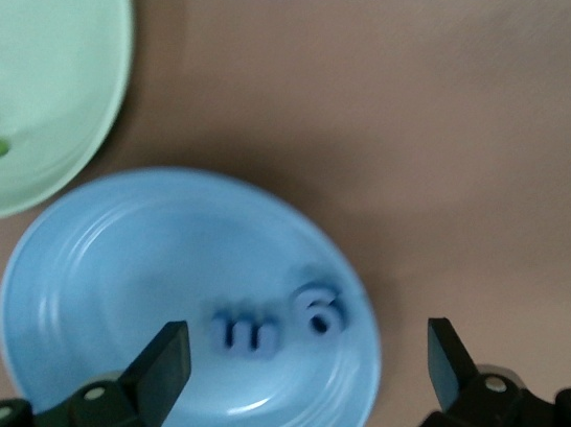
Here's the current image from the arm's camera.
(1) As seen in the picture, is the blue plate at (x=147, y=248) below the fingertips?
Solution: no
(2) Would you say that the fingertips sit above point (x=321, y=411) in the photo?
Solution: yes
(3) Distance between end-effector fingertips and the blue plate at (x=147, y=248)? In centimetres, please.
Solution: 11
